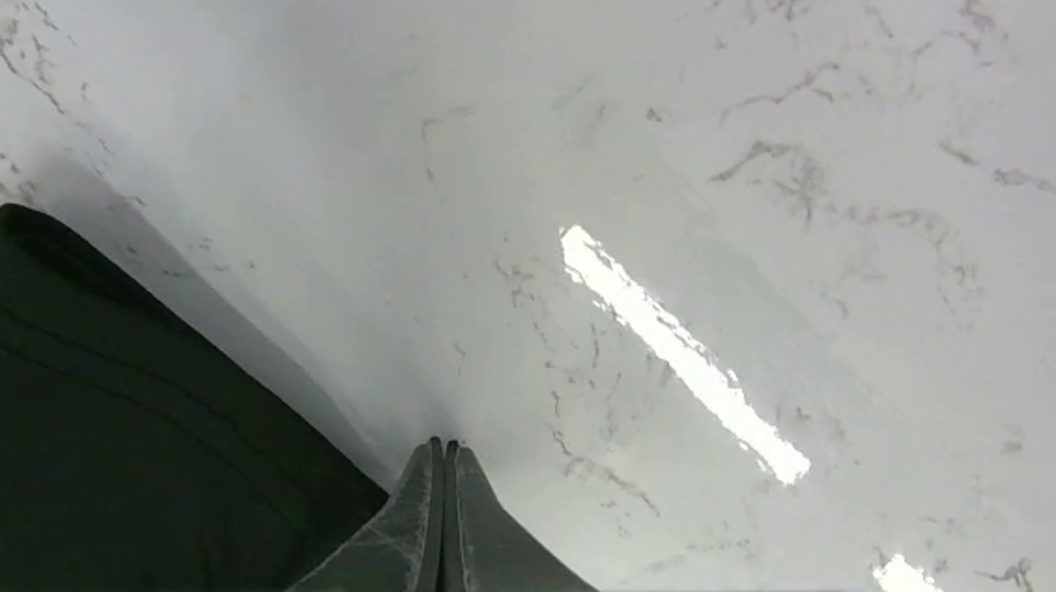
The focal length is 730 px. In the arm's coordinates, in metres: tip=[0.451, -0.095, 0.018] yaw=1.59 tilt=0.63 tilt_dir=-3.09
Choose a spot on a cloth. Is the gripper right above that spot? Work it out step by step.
Cloth: at (60, 443)
Going straight down, the gripper lands at: (445, 457)
Gap right in the picture ≈ -0.079 m
Gap up in the picture ≈ 0.005 m
Picture right, in the arm's axes = (cos(yaw), sin(yaw)) = (cos(1.59), sin(1.59)) = (-0.019, 1.000)
Picture up, in the arm's axes = (-sin(yaw), cos(yaw)) = (-1.000, -0.019)
Move = gap right · picture right + gap up · picture up = -0.079 · (-0.019, 1.000) + 0.005 · (-1.000, -0.019) = (-0.003, -0.079) m
Goal = tip + move = (0.451, -0.095) + (-0.003, -0.079) = (0.448, -0.174) m
Distance to move = √((-0.003)² + (-0.079)²) = 0.079 m
Lined up (within 0.02 m)? 0.079 ≥ 0.02, so no
